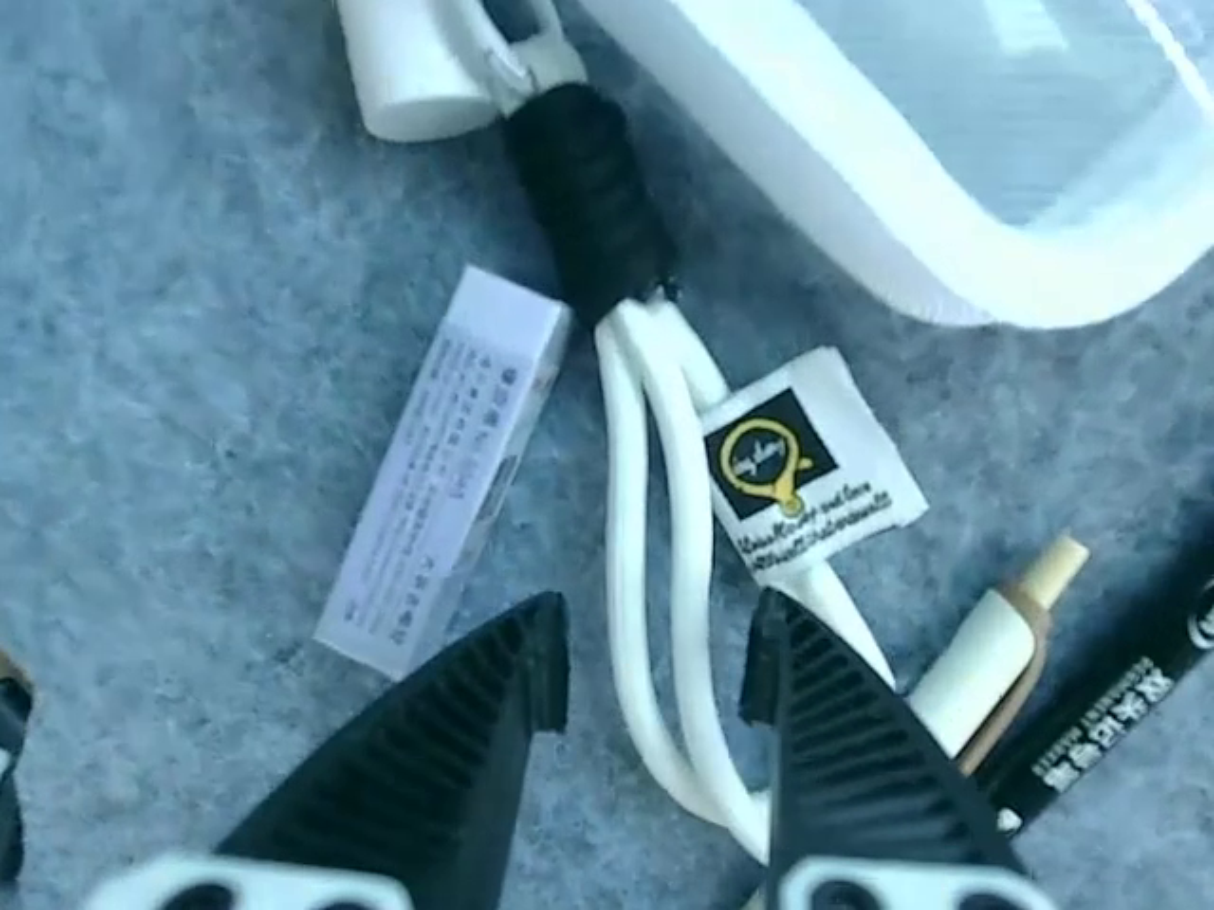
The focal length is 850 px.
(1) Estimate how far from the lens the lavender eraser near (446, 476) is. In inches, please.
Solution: Depth: 4.8 inches.
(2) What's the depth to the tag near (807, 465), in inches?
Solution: Approximately 5.0 inches.
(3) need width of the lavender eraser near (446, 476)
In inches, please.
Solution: Somewhere near 0.8 inches.
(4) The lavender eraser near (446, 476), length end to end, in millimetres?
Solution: Approximately 60 millimetres.
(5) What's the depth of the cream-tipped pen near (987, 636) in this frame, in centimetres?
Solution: That's 13.0 centimetres.
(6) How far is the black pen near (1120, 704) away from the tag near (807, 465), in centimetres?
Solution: Just about 6.0 centimetres.
